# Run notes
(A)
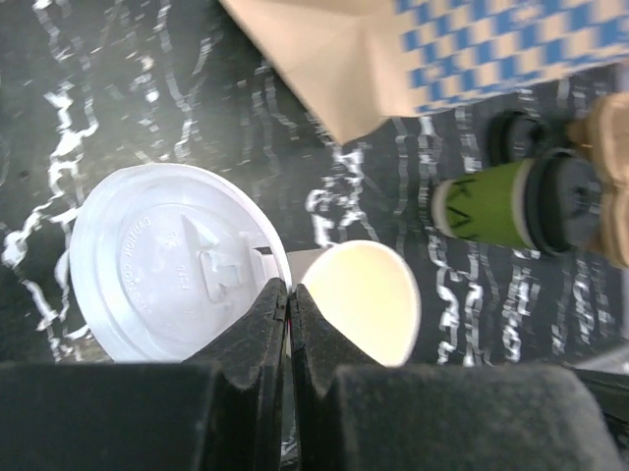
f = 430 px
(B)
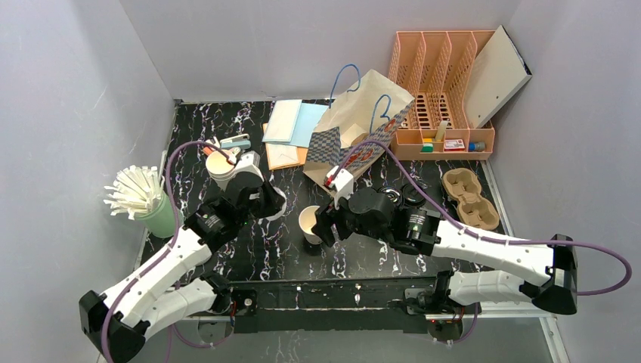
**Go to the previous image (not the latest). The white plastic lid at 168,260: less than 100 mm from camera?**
no

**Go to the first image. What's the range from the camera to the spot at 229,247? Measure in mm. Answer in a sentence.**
The spot at 229,247 appears at a camera distance of 154 mm.

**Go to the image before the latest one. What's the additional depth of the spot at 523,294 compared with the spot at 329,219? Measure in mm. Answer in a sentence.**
The spot at 523,294 sits deeper in the scene than the spot at 329,219, by 148 mm.

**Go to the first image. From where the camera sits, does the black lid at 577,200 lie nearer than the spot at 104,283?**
no

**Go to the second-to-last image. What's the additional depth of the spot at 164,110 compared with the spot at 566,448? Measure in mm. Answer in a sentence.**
Taking the spot at 566,448 as the reference, the spot at 164,110 is farther away by 261 mm.

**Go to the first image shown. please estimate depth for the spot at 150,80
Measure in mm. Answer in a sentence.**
Looking through the camera, the spot at 150,80 is about 286 mm away.

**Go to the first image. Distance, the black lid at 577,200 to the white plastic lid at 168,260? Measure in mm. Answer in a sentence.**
distance from the black lid at 577,200 to the white plastic lid at 168,260 is roughly 324 mm

